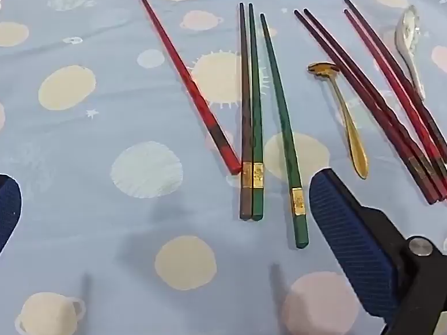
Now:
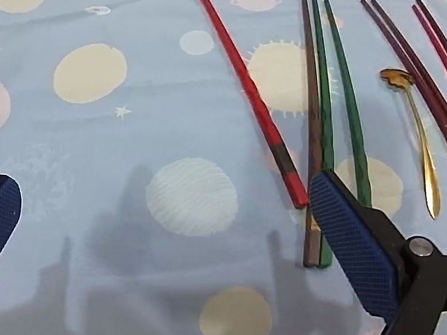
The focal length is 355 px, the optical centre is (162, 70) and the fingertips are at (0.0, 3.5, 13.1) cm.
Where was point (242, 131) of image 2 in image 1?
[187, 121]
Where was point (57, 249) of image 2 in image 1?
[42, 219]
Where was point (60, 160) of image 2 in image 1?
[44, 154]
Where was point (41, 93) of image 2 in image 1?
[29, 105]
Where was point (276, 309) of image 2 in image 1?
[219, 253]
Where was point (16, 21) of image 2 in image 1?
[7, 53]
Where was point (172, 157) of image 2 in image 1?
[131, 143]
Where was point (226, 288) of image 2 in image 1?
[175, 238]
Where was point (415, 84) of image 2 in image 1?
[342, 73]
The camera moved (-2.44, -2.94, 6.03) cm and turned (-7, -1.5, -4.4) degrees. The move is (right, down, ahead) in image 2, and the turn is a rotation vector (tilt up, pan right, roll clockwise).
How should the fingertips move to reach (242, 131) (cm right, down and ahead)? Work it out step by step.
Same point in image 1: (187, 121)
Lens distortion: small
With the camera's turn undone = (187, 121) rotated by (7, 1.5, 4.4) degrees = (194, 79)
Parallax in y = 79 - 131 = -52 px
Pixels from centre = 79 - 70 = 9 px
Depth = (focal length * move down - pixels from centre * move ahead) / parallax = (355 * (-2.94) - 9 * 6.03) / (-52) = (-1043.7 - 54.27) / (-52) = -1097.97 / (-52) = 21.1 cm
Right of the camera ~ 4.9 cm
Down from the camera ~ 3.7 cm
From the fingertips = (right, down, depth) - fingertips = (4.9, 3.7, 21.1) - (0.0, 3.5, 13.1) = (4.9, 0.2, 8.0) cm
If I closed now, would that point be between the fingertips? no
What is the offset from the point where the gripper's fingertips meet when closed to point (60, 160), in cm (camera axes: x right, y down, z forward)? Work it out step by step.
Same point in image 1: (44, 154)
Lens distortion: small
With the camera's turn undone = (44, 154) rotated by (7, 1.5, 4.4) degrees = (52, 100)
Parallax in y = 100 - 160 = -60 px
Pixels from centre = 100 - 70 = 30 px
Depth = (focal length * move down - pixels from centre * move ahead) / parallax = (355 * (-2.94) - 30 * 6.03) / (-60) = (-1043.7 - 180.9) / (-60) = -1224.6 / (-60) = 20.4 cm
Right of the camera ~ -6.1 cm
Down from the camera ~ 5.4 cm
From the fingertips = (right, down, depth) - fingertips = (-6.1, 5.4, 20.4) - (0.0, 3.5, 13.1) = (-6.1, 1.9, 7.3) cm
If I closed now, would that point be between the fingertips? no
